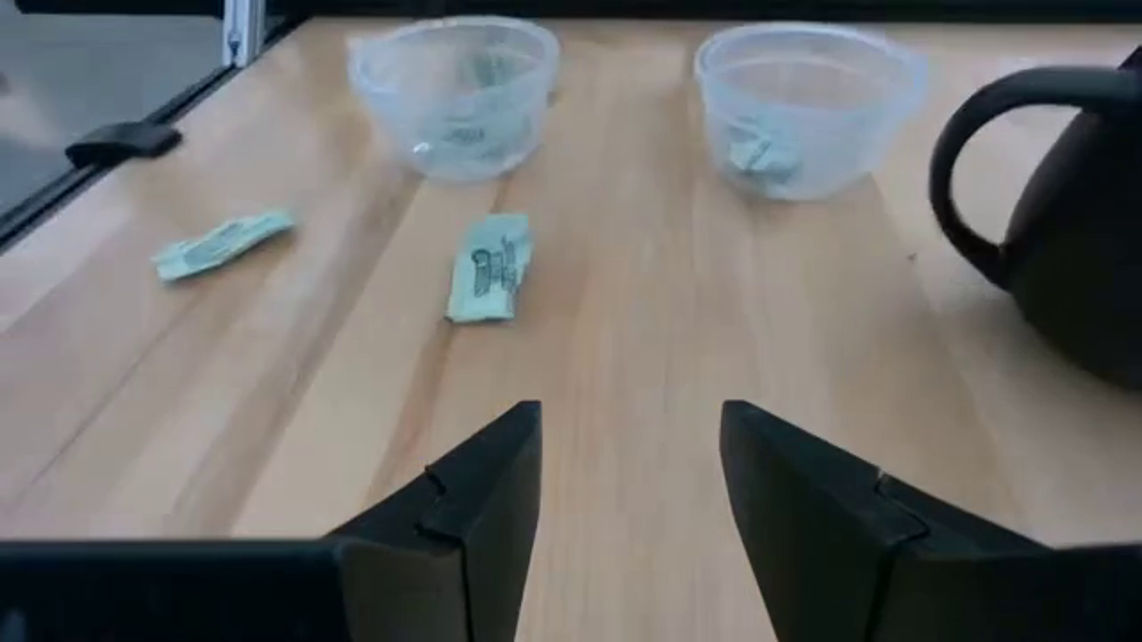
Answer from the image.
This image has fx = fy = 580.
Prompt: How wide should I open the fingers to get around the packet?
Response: ~3.3 centimetres

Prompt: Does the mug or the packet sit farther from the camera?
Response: The packet

